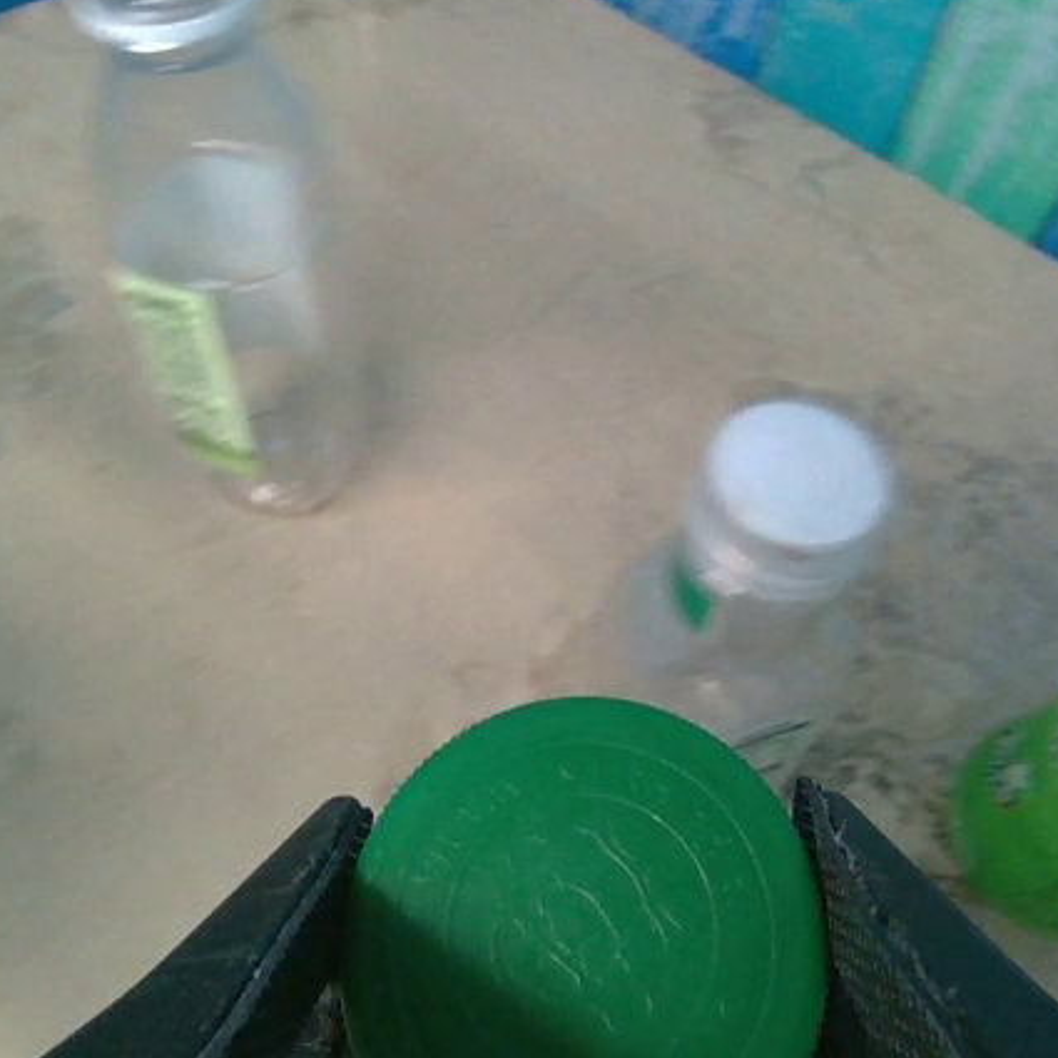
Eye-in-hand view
To shift a digital zoom from framing the white cap near <787, 506> to framing the green cap near <588, 929>, which horizontal direction must the view pan in the image, right or left?
A) left
B) right
Answer: A
Stitching this image onto the right end of a panorama, would the white cap near <787, 506> sit nearer the stitch line than the far edge?
A) yes
B) no
Answer: B
